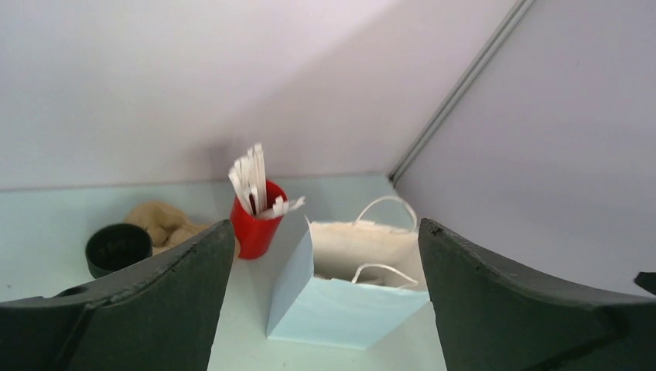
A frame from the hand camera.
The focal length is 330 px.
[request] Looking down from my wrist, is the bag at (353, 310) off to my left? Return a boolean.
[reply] false
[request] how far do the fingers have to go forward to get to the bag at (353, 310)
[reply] roughly 10.8 cm
